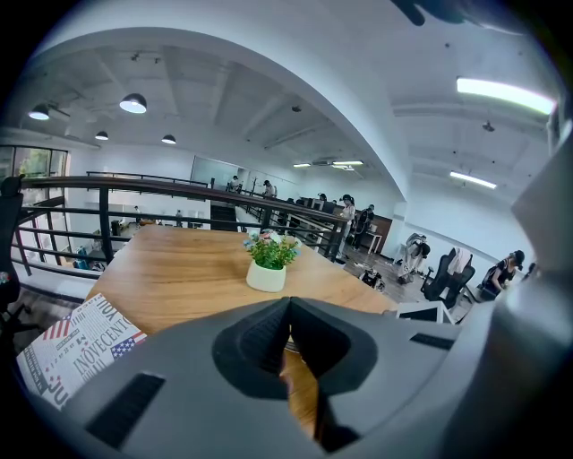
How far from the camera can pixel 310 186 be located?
5550mm

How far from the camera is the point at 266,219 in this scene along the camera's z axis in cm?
117.0

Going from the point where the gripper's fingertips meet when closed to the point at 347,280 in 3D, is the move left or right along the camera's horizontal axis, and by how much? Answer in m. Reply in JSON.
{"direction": "right", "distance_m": 0.287}

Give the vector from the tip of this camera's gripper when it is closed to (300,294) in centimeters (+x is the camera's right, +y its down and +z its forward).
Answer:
(4.1, 16.2, 31.0)

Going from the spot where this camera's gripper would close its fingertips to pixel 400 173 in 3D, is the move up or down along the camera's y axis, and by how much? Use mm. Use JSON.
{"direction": "up", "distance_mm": 1371}

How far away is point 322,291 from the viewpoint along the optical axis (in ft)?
1.519

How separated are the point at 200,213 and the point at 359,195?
584.1 cm

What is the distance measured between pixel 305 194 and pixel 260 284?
5.615 meters

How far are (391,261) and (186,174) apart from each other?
8.146m

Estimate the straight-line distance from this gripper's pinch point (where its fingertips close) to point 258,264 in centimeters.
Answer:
31.4

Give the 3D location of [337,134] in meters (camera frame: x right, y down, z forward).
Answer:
(1.463, -2.678, 3.181)

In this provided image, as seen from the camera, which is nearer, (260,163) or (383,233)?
(383,233)

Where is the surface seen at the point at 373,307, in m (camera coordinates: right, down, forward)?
(0.329, 0.293, 0.411)

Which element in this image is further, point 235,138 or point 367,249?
point 235,138

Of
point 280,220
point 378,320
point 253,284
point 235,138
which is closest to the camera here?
point 378,320

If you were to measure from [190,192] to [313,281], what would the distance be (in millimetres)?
916

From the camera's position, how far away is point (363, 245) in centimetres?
424.1

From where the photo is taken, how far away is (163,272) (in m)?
0.318

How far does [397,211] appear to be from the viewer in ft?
11.671

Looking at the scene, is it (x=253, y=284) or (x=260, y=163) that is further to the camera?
(x=260, y=163)

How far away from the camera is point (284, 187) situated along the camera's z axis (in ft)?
17.042

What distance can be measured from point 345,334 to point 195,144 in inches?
247.80

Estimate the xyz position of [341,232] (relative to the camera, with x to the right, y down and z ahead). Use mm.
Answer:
(808, 44, 1869)

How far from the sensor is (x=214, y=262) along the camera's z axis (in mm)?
467

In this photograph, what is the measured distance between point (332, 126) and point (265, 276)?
403.6 centimetres

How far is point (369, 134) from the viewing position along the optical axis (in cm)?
144.9

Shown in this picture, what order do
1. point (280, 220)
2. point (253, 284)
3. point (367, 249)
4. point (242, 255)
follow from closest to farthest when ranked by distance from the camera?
point (253, 284), point (242, 255), point (280, 220), point (367, 249)
